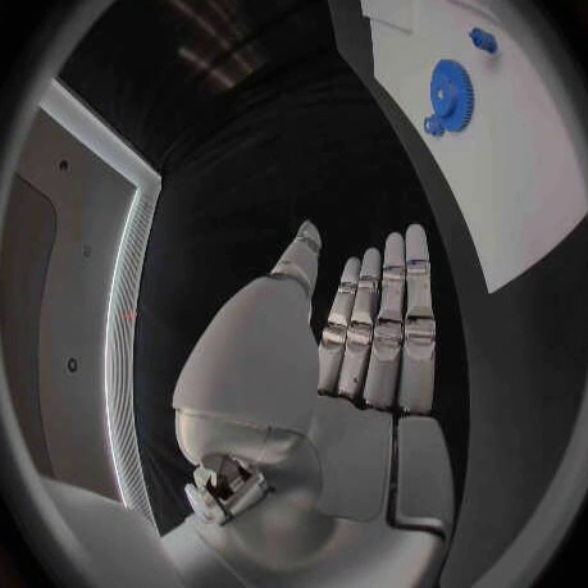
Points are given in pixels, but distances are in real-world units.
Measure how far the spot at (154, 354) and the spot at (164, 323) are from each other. Around 0.237m, point to point.
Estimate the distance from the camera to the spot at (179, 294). Somewhere near 1.027m.
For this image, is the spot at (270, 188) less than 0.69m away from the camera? no
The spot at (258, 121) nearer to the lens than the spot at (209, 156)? yes
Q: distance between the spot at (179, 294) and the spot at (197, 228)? approx 0.373m
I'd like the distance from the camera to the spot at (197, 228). It's roughly 1.076m from the lens.
